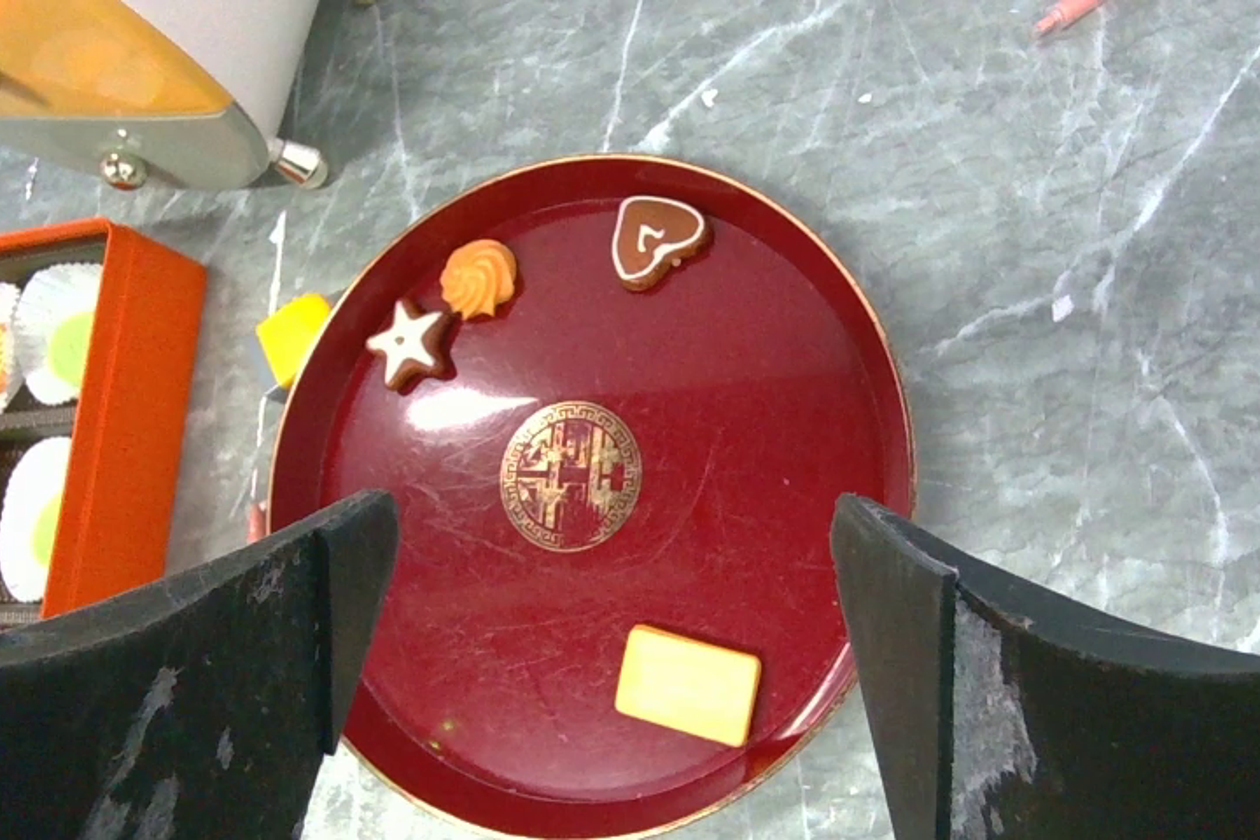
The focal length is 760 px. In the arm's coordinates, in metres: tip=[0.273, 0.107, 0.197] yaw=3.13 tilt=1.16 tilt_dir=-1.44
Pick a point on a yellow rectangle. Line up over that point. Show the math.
Yellow rectangle: pixel (686, 681)
Spot straight below the gripper: (769, 571)
Gap right in the picture: about -0.033 m
Gap up in the picture: about -0.043 m
Picture right, in the arm's axes = (cos(yaw), sin(yaw)) = (cos(3.13), sin(3.13)) = (-1.000, 0.012)
Picture up, in the arm's axes = (-sin(yaw), cos(yaw)) = (-0.012, -1.000)
Move = gap right * picture right + gap up * picture up = -0.033 * (-1.000, 0.012) + (-0.043) * (-0.012, -1.000) = (0.034, 0.043) m
Goal = tip + move = (0.273, 0.107) + (0.034, 0.043) = (0.307, 0.150) m
Distance to move = sqrt(0.034^2 + 0.043^2) = 0.055 m
Lined up to begin with (within 0.02 m)? 0.055 >= 0.02, so no
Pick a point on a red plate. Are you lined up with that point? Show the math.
Red plate: pixel (734, 363)
Spot straight below the gripper: (769, 571)
Gap right in the picture: about -0.011 m
Gap up in the picture: about 0.092 m
Picture right, in the arm's axes = (cos(yaw), sin(yaw)) = (cos(3.13), sin(3.13)) = (-1.000, 0.012)
Picture up, in the arm's axes = (-sin(yaw), cos(yaw)) = (-0.012, -1.000)
Move = gap right * picture right + gap up * picture up = -0.011 * (-1.000, 0.012) + 0.092 * (-0.012, -1.000) = (0.010, -0.092) m
Goal = tip + move = (0.273, 0.107) + (0.010, -0.092) = (0.283, 0.015) m
Distance to move = sqrt(0.010^2 + (-0.092)^2) = 0.093 m
Lined up (within 0.02 m)? 0.093 >= 0.02, so no
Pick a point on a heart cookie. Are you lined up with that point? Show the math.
Heart cookie: pixel (662, 235)
Spot straight below the gripper: (769, 571)
Gap right in the picture: about -0.041 m
Gap up in the picture: about 0.156 m
Picture right, in the arm's axes = (cos(yaw), sin(yaw)) = (cos(3.13), sin(3.13)) = (-1.000, 0.012)
Picture up, in the arm's axes = (-sin(yaw), cos(yaw)) = (-0.012, -1.000)
Move = gap right * picture right + gap up * picture up = -0.041 * (-1.000, 0.012) + 0.156 * (-0.012, -1.000) = (0.039, -0.156) m
Goal = tip + move = (0.273, 0.107) + (0.039, -0.156) = (0.312, -0.049) m
Distance to move = sqrt(0.039^2 + (-0.156)^2) = 0.161 m
Lined up (within 0.02 m)? 0.161 >= 0.02, so no
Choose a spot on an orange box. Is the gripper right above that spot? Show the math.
Orange box: pixel (125, 415)
Spot straight below the gripper: (769, 571)
Gap right in the picture: about -0.329 m
Gap up in the picture: about 0.084 m
Picture right, in the arm's axes = (cos(yaw), sin(yaw)) = (cos(3.13), sin(3.13)) = (-1.000, 0.012)
Picture up, in the arm's axes = (-sin(yaw), cos(yaw)) = (-0.012, -1.000)
Move = gap right * picture right + gap up * picture up = -0.329 * (-1.000, 0.012) + 0.084 * (-0.012, -1.000) = (0.328, -0.088) m
Goal = tip + move = (0.273, 0.107) + (0.328, -0.088) = (0.601, 0.019) m
Distance to move = sqrt(0.328^2 + (-0.088)^2) = 0.340 m
Lined up (within 0.02 m)? 0.340 >= 0.02, so no
